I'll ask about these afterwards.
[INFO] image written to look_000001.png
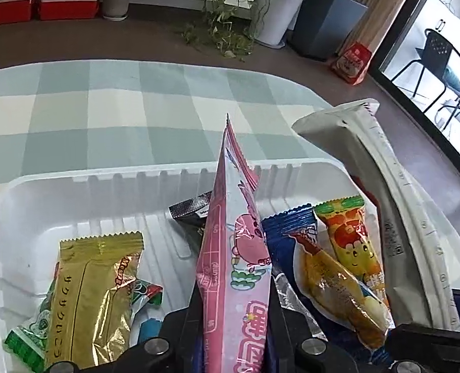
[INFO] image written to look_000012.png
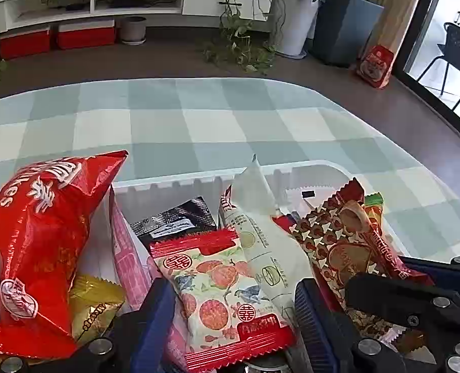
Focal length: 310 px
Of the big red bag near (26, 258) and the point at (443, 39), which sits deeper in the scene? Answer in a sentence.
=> It's the point at (443, 39).
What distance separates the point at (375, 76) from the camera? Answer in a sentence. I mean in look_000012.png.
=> The camera is 1870 mm from the point at (375, 76).
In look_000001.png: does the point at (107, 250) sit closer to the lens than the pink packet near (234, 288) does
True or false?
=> False
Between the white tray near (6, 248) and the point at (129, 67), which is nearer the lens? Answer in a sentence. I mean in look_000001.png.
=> The white tray near (6, 248) sits closer.
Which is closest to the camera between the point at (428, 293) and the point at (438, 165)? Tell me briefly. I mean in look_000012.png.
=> the point at (428, 293)
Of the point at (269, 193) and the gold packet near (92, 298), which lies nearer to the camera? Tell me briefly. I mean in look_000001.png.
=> Closer: the gold packet near (92, 298)
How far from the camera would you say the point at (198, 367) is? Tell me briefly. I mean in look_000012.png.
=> Roughly 105 mm.
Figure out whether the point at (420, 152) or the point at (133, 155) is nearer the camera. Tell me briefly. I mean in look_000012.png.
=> The point at (133, 155), by the look of it.
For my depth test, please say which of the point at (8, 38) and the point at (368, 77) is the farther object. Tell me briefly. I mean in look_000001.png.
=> Probably the point at (368, 77).
